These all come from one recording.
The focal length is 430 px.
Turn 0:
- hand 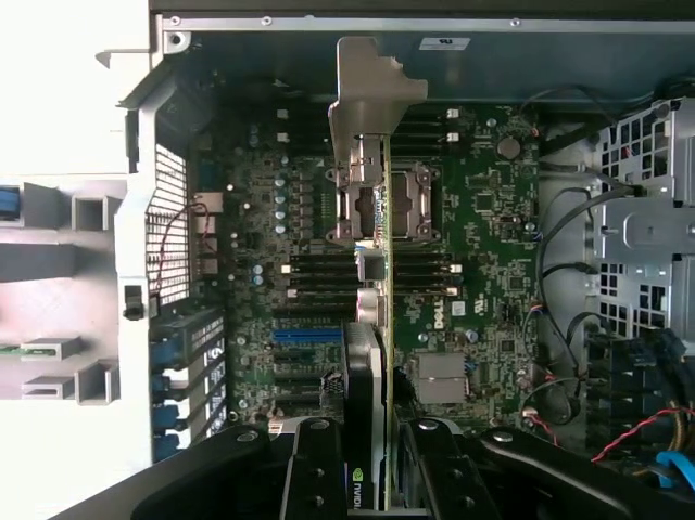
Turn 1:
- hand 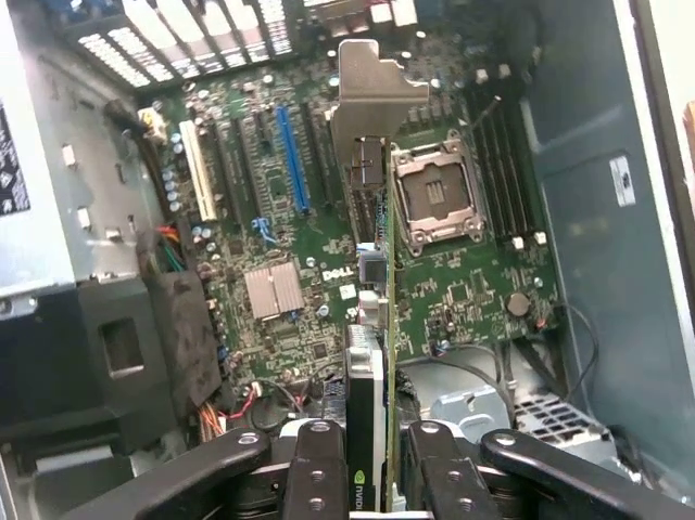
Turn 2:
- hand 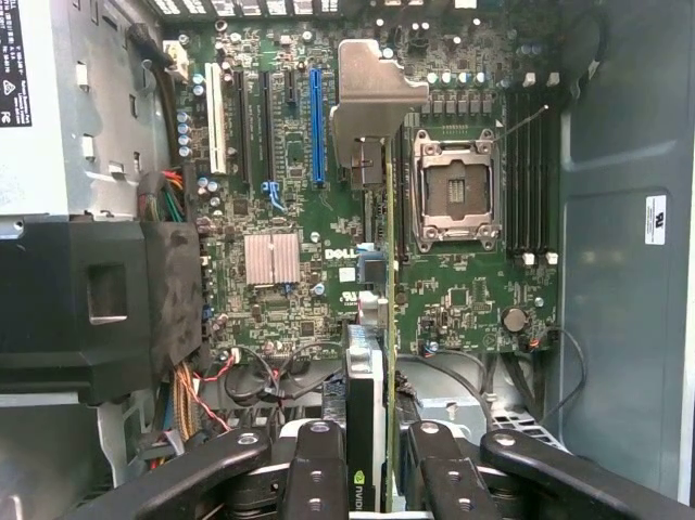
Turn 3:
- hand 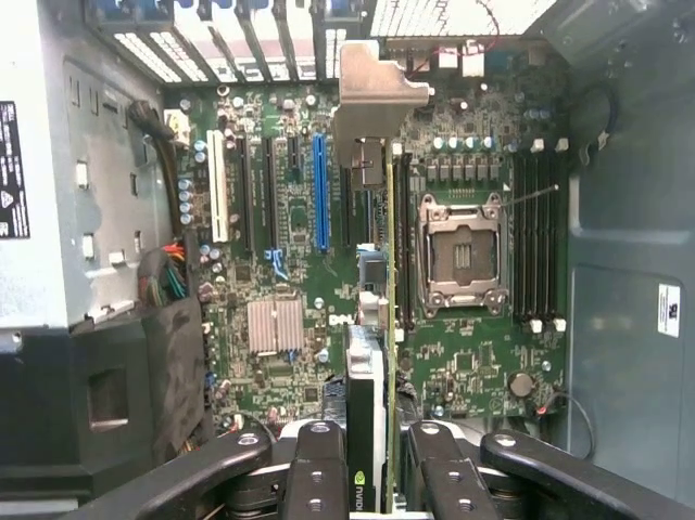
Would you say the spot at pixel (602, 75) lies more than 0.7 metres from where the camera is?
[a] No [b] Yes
a
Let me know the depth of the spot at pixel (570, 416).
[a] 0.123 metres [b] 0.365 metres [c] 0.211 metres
b
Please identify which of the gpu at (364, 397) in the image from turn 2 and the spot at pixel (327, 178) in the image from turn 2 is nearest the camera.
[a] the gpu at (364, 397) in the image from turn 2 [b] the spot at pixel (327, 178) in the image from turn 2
a
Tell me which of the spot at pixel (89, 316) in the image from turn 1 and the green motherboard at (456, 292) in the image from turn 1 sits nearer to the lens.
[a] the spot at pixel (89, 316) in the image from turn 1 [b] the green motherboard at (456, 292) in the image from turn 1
a
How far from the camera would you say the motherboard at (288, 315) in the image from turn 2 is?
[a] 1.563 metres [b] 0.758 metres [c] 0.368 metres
c
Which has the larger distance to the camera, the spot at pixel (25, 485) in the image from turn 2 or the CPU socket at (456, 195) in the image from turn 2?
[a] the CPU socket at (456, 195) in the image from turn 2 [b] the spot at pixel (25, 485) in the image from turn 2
a
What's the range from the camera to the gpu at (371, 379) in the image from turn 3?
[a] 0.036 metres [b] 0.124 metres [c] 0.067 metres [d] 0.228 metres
b
